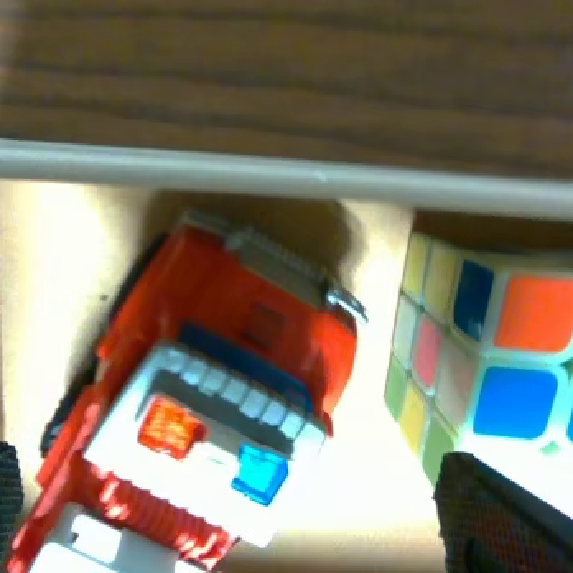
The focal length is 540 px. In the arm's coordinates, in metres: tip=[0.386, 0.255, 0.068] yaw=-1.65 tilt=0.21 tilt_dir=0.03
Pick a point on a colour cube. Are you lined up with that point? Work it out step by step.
Colour cube: at (570, 372)
Where the gripper would land: (223, 479)
Offset right in the image ~ 0.068 m
Offset up in the image ~ 0.017 m
Image right, in the arm's axes = (cos(yaw), sin(yaw)) = (cos(-1.65), sin(-1.65)) = (-0.079, -0.997)
Image up, in the arm's axes = (-sin(yaw), cos(yaw)) = (0.997, -0.079)
Move = offset right * image right + offset up * image up = 0.068 * (-0.079, -0.997) + 0.017 * (0.997, -0.079) = (0.012, -0.069) m
Target = tip + move = (0.386, 0.255) + (0.012, -0.069) = (0.398, 0.186) m
Distance to move = sqrt(0.012**2 + (-0.069)**2) = 0.070 m
Lined up (within 0.02 m)? 0.070 >= 0.02, so no
